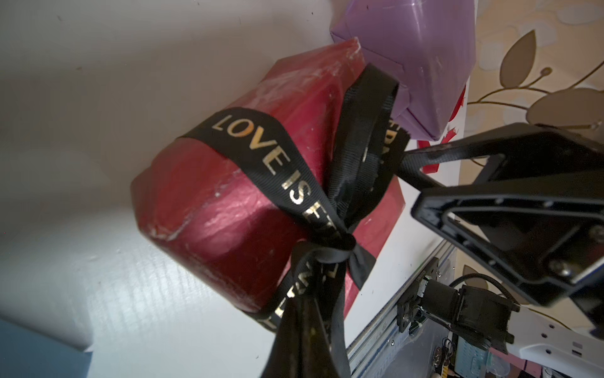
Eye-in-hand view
Which object, the black ribbon at column 261, row 144 or the black plate at column 418, row 294, has more distance to the camera?
black plate
closer one? the dark red box at column 209, row 209 / the surface at column 78, row 256
dark red box at column 209, row 209
What is the depth value of the surface at column 487, row 314 (inches)? Number only.
14.4
I'm checking: the surface at column 87, row 94 further than 1.9 in from the camera?
Yes.
distance camera the surface at column 282, row 222
Answer in inches. Number only.
3.7
Find the distance between the surface at column 51, row 355 and the camera. Answer in inches. Number only.
4.1
In this image, is the surface at column 405, row 269 over 8 in away from the camera?
Yes.
dist the dark red box at column 209, row 209 to the black ribbon at column 261, row 144 (inches)? Number only.
1.2
